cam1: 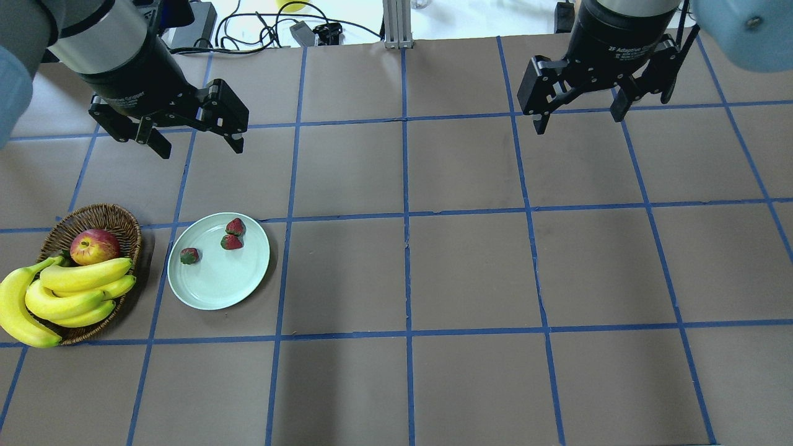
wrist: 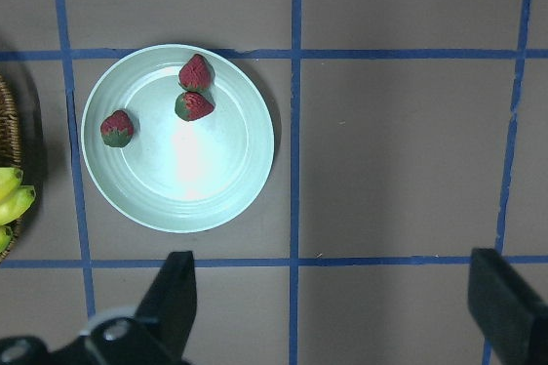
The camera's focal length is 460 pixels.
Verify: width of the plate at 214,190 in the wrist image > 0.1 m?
yep
